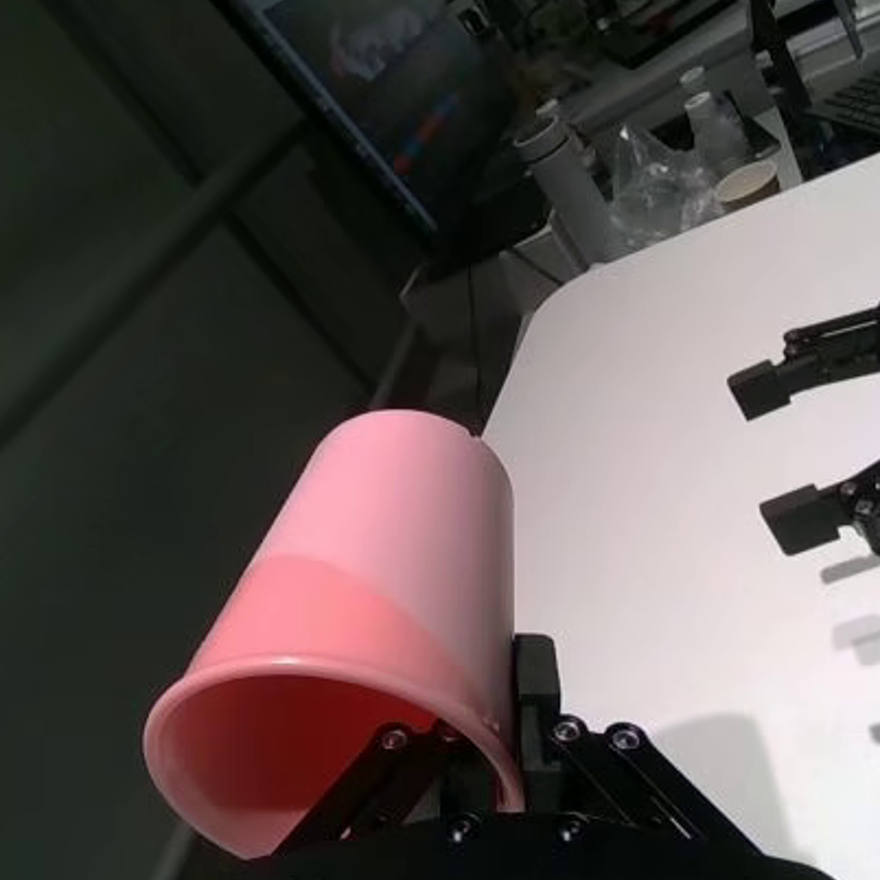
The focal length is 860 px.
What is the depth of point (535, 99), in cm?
159.1
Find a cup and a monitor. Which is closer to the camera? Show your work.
Cup: at (754, 180), depth ≈ 95.1 cm
Monitor: at (344, 20), depth ≈ 110.3 cm
Depths: 95.1 < 110.3
Answer: cup
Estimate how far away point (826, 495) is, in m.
0.257
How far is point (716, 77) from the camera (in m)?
1.365
